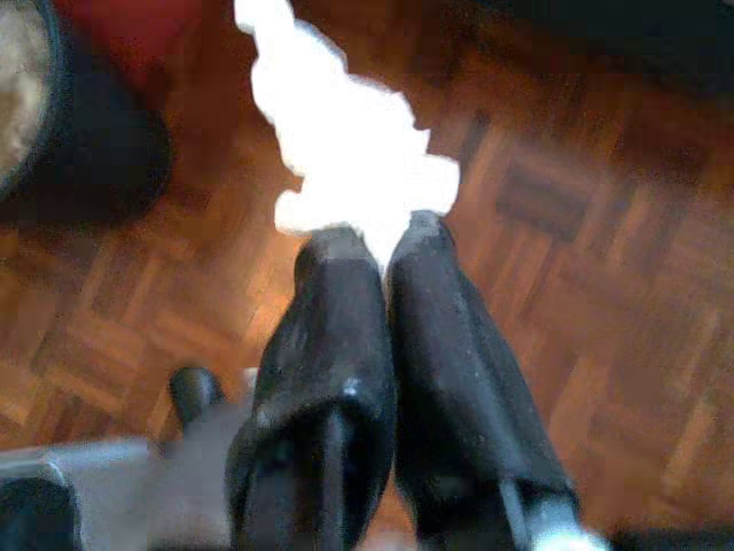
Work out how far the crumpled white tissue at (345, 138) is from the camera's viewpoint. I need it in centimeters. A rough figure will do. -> About 10 cm.
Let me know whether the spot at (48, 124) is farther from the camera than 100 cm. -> No.
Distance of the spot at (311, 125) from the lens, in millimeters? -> About 98 mm.
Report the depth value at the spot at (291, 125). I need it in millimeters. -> About 99 mm.
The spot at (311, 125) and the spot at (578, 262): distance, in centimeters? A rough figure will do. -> About 63 cm.
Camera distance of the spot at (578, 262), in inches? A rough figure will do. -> About 25 in.
